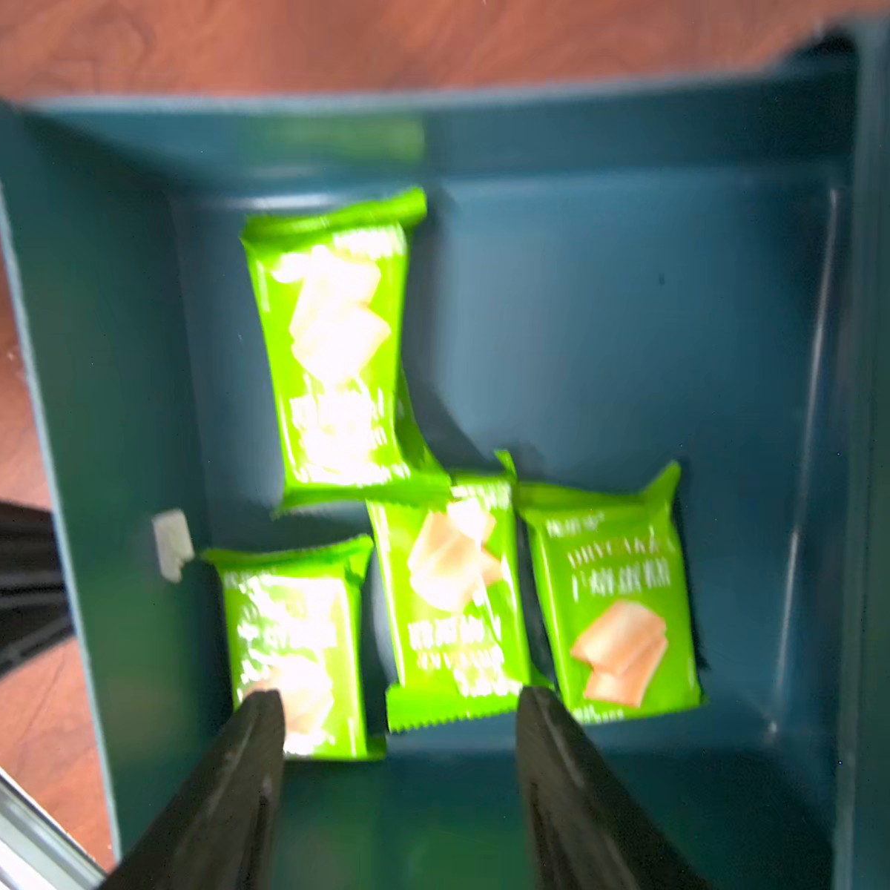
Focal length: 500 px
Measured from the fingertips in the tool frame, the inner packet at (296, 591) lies 0.039 m to the left, 0.033 m down and 0.070 m forward.
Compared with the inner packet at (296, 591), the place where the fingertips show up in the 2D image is lower.
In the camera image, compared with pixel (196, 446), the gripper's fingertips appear lower.
